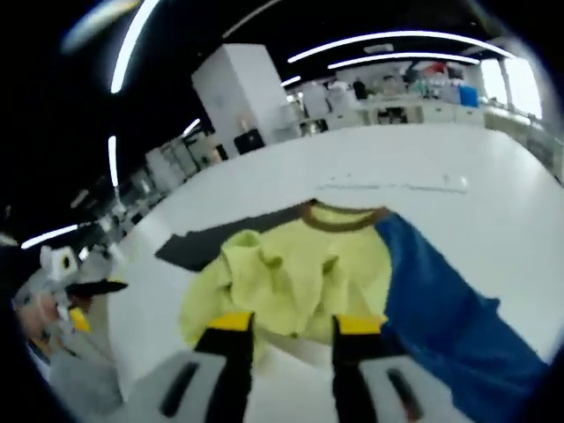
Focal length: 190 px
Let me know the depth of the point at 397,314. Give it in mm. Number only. 123
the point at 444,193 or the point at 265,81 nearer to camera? point at 444,193
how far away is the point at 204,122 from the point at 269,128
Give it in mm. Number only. 1316
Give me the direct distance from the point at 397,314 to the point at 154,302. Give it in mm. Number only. 385
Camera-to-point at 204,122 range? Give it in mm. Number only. 2706
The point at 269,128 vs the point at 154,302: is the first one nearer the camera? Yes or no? No.
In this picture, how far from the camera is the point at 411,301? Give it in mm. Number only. 126
